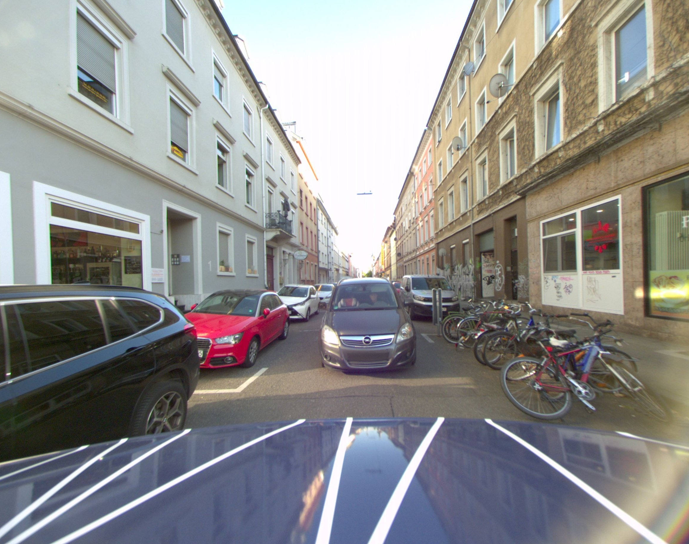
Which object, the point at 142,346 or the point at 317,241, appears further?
the point at 317,241

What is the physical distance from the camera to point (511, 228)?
1148 cm

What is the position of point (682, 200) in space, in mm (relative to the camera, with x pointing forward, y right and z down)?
(5887, 7515, -1571)

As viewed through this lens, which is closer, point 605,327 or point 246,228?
point 605,327

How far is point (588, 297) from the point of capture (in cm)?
698

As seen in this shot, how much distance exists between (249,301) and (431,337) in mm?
5084

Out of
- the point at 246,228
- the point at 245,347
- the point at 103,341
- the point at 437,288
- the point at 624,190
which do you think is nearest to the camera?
the point at 103,341

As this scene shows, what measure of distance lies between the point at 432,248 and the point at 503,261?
12427 millimetres

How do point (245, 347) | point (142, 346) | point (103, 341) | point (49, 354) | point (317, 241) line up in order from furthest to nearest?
point (317, 241), point (245, 347), point (142, 346), point (103, 341), point (49, 354)

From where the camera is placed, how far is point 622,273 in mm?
5940

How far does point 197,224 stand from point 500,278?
12529mm

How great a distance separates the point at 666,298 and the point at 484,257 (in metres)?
9.58

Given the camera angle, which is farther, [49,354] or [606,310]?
[606,310]

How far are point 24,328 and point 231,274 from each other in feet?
34.6

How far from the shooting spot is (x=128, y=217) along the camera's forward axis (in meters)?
6.95

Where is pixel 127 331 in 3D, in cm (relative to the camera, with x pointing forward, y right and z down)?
(246, -195, 54)

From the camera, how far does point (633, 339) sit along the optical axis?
5.79m

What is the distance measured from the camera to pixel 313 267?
3030cm

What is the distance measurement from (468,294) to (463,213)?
500 centimetres

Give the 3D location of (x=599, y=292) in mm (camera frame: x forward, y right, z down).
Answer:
(6695, 6482, 529)

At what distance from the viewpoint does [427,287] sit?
11826mm

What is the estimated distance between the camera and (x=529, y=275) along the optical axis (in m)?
9.55

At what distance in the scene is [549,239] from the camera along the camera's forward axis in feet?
27.9
